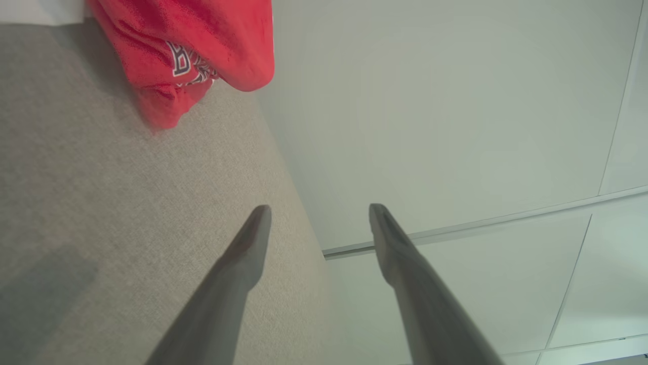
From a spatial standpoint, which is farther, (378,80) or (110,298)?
(378,80)

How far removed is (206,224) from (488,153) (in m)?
0.792

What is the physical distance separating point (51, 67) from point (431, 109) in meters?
0.724

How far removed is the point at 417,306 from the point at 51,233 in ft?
0.507

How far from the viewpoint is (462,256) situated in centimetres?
92.1

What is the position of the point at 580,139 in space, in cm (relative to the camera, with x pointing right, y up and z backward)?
(71.8, 15.3, -65.8)

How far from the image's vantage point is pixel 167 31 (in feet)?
0.416

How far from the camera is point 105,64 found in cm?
14.4

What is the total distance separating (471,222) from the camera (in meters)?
0.844

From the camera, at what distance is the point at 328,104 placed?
0.686 m

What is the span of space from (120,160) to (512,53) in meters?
0.788

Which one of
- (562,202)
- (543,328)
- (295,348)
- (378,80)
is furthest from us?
(543,328)

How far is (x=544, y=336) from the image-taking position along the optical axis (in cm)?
112.7

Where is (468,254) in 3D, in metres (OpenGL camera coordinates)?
(0.541, -0.226, -0.916)

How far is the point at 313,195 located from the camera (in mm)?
841

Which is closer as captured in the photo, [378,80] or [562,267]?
[378,80]

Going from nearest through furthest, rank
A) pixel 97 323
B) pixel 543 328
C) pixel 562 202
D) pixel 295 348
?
pixel 97 323
pixel 295 348
pixel 562 202
pixel 543 328

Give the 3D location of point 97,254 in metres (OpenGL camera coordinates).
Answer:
(-0.116, -0.031, -0.123)

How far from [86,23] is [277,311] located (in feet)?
0.929

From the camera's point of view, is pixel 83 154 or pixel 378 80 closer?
pixel 83 154

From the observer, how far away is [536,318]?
1.068 meters

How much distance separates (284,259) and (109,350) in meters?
0.211

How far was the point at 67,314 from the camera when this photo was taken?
0.106 m
